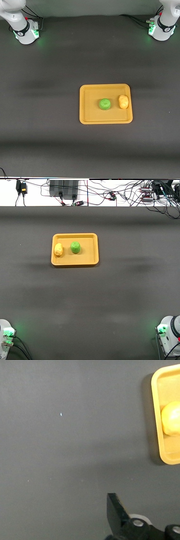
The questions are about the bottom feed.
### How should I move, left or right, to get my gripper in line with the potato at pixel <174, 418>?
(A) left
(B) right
(B) right

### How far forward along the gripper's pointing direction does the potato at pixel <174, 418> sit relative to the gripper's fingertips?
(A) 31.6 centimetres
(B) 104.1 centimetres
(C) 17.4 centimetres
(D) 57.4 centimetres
(A) 31.6 centimetres

